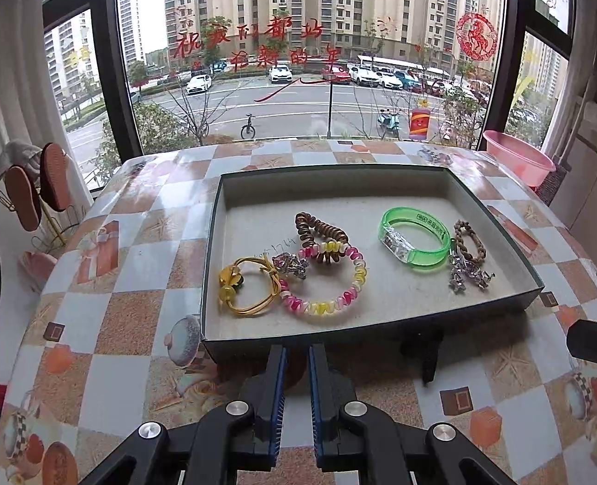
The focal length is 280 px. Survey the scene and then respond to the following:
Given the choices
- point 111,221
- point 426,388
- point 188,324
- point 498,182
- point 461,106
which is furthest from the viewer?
point 461,106

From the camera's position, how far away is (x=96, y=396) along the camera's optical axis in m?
0.152

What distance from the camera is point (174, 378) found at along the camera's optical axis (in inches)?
6.71

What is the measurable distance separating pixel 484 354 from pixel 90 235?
1.441ft

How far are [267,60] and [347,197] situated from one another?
923 mm

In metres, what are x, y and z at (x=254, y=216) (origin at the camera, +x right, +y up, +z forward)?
(-0.047, 0.028, 0.304)

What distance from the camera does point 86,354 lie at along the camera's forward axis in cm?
17.7

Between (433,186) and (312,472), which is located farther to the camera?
(433,186)

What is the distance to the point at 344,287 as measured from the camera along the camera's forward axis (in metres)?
0.229

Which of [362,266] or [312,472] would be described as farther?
[362,266]

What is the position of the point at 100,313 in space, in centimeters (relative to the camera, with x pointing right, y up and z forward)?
(-18.1, -5.8, 20.9)

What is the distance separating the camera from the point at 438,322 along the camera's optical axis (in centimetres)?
18.0

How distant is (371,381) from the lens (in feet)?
0.563

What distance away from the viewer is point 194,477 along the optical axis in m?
0.045

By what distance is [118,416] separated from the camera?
144mm

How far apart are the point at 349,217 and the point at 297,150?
0.195 meters

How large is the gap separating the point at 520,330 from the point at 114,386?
0.346 meters

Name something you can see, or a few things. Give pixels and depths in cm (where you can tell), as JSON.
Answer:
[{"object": "table", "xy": [125, 314], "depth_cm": 21.0}, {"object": "yellow cord bracelet", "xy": [246, 288]}, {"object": "pink-yellow bead bracelet", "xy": [329, 303]}, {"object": "brown braided band", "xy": [468, 241]}, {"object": "pink basin", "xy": [517, 161], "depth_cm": 89.7}, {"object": "green bangle", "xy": [415, 241]}]
